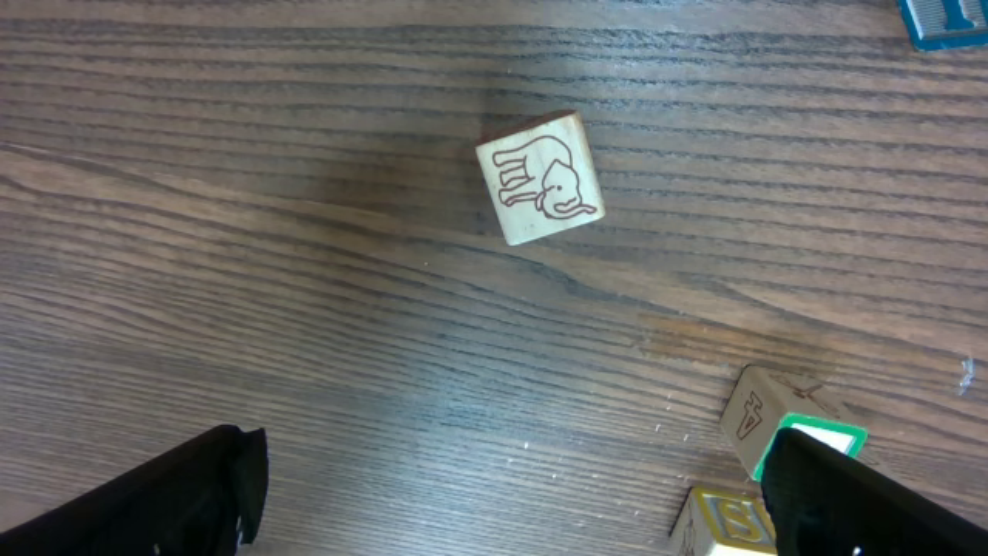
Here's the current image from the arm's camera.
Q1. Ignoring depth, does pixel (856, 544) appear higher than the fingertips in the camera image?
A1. no

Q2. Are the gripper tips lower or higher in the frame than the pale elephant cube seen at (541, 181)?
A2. lower

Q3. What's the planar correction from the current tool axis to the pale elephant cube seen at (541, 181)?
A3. right by 1.3 cm, up by 3.5 cm

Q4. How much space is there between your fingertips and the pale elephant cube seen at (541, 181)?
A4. approximately 7.6 cm

